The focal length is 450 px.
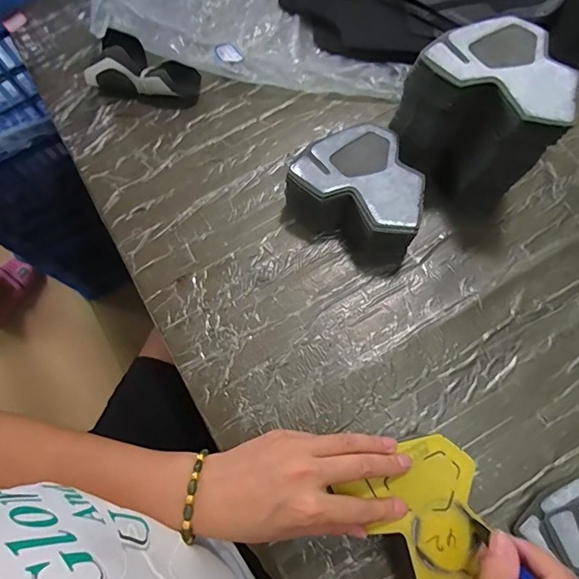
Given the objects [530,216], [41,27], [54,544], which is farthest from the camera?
[41,27]

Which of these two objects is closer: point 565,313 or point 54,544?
point 54,544

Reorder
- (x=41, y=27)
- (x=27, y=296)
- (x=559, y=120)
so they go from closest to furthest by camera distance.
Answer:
1. (x=559, y=120)
2. (x=41, y=27)
3. (x=27, y=296)

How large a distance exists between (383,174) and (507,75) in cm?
12.1

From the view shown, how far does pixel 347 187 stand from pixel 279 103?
0.163m

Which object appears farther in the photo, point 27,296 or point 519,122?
point 27,296

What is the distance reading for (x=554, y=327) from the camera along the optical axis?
42.2 cm

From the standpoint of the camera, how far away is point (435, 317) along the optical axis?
0.428 m

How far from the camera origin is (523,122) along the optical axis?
34.4cm

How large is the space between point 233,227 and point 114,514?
0.924ft

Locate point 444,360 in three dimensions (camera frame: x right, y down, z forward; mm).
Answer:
(144, 66, 417)

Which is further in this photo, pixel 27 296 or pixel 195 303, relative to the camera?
pixel 27 296

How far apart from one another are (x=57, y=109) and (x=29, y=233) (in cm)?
49.6

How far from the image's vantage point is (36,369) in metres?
1.189

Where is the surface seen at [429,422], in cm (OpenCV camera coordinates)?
(12.5, 11.9, 40.2)

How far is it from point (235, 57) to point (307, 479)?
44.1 cm

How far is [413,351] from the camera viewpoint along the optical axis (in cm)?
41.9

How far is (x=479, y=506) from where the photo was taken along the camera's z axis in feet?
1.243

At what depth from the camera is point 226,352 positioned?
0.423 m

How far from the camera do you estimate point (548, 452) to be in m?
0.391

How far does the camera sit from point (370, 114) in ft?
1.629

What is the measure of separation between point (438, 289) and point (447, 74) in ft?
0.627

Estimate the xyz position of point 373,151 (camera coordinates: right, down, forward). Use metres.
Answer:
(0.078, -0.129, 0.419)
